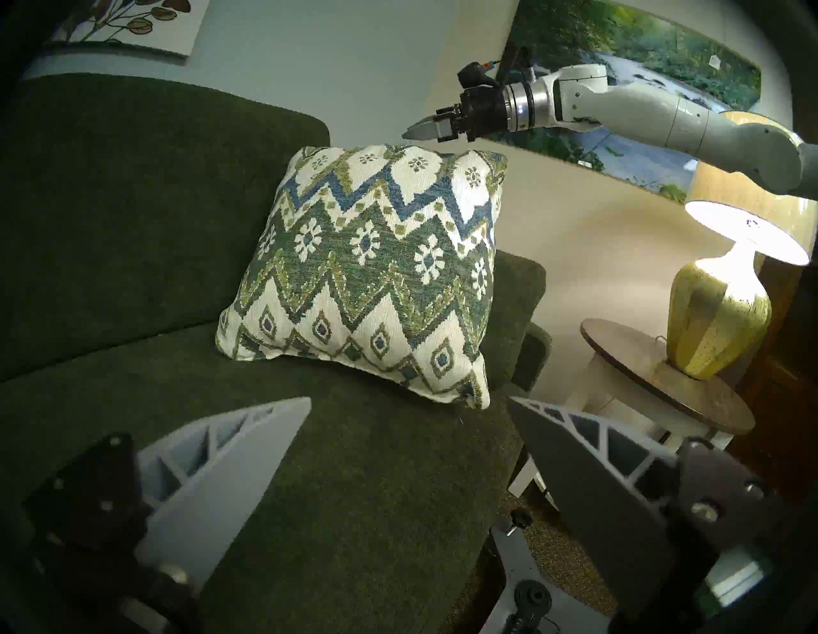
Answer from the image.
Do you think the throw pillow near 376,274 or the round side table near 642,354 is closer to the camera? throw pillow
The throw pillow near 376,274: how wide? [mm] 363
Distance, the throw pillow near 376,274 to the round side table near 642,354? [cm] 88
